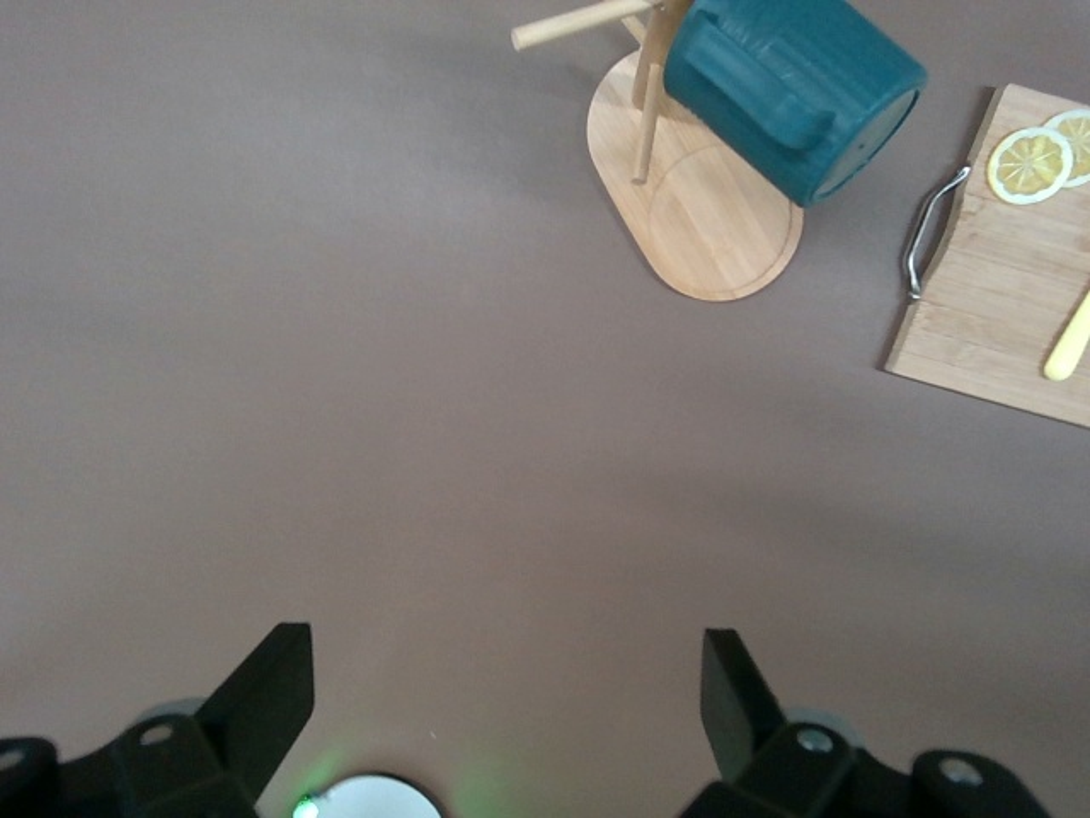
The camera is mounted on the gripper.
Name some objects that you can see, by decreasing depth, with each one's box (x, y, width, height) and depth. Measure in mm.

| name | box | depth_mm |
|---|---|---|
| wooden cutting board | [886, 85, 204, 341] | 550 |
| lemon slice | [986, 128, 89, 76] | 524 |
| blue mug | [664, 0, 262, 206] | 278 |

